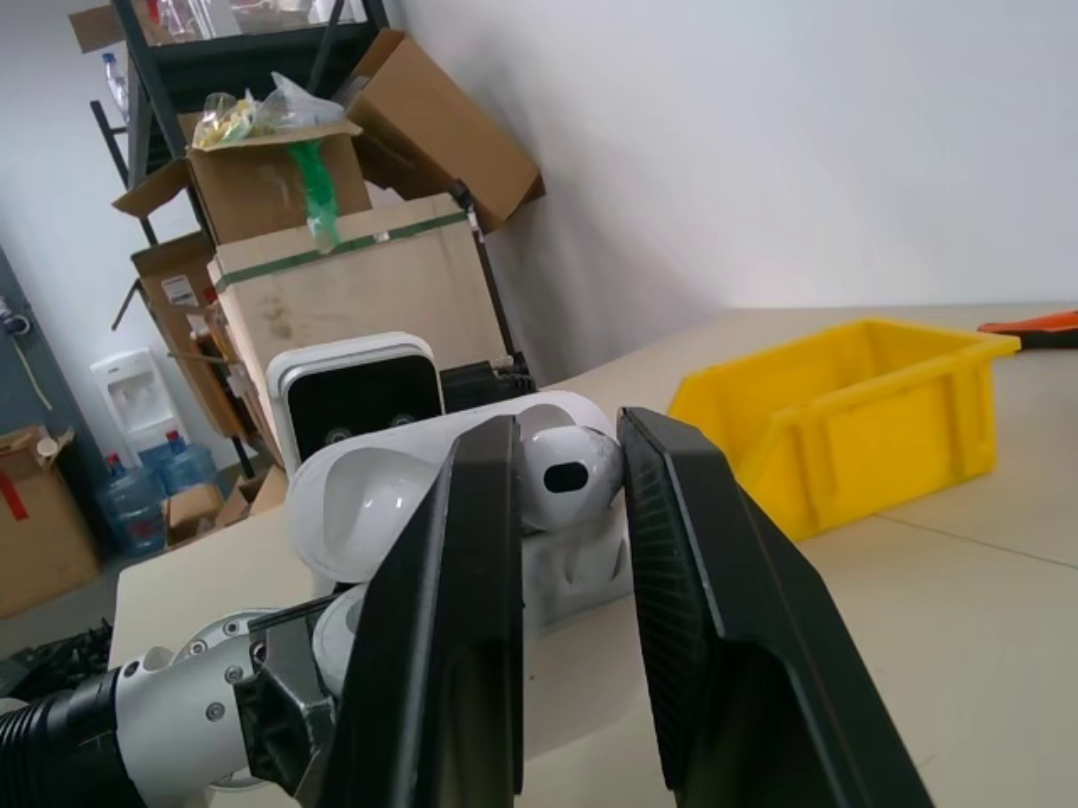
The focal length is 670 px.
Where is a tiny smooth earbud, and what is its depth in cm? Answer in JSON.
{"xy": [566, 478], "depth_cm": 9.2}
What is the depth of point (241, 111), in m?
0.926
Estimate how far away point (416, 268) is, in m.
1.064
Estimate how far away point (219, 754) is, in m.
0.204
